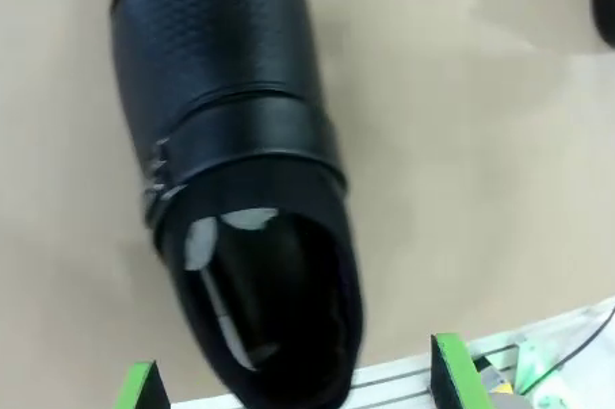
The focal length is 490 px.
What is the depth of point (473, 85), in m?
0.26
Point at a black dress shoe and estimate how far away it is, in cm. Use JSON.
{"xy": [211, 34], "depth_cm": 17.0}
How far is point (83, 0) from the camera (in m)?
0.21
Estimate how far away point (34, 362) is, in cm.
26.2
